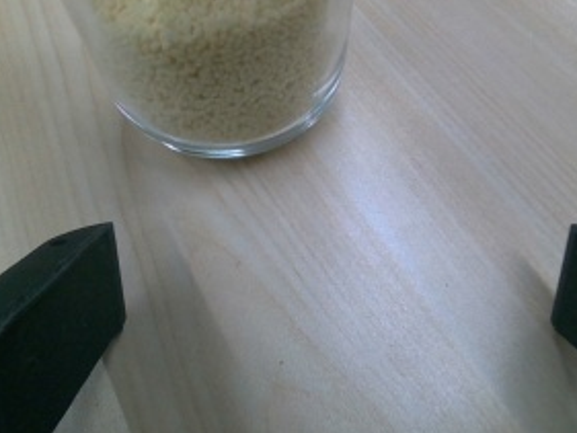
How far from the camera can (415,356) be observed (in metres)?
0.12

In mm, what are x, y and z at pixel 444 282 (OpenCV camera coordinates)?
(47, 20, 134)

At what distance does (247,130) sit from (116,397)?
83 mm

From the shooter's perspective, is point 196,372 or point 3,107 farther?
point 3,107

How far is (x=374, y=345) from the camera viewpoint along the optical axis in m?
0.13

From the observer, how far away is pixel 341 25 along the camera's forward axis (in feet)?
0.42

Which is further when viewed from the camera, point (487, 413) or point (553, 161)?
point (553, 161)

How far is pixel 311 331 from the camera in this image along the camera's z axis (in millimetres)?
128

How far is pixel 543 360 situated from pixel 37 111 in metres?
0.19

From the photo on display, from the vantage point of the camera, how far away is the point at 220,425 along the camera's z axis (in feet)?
0.38

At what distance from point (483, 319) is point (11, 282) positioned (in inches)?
4.61

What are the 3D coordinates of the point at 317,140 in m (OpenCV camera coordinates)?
(0.010, -0.027, 0.157)

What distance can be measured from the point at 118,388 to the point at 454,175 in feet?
0.40

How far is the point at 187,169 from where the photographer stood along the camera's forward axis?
15.2cm

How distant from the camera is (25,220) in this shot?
5.69 inches

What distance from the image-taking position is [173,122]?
0.433 ft

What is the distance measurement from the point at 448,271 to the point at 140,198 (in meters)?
0.10

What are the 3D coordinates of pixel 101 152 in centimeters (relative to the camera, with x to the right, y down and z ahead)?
(-6.5, -2.2, 15.6)

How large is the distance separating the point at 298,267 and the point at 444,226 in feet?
0.16

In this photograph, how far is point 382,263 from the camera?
0.448 ft

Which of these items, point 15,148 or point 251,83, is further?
point 15,148
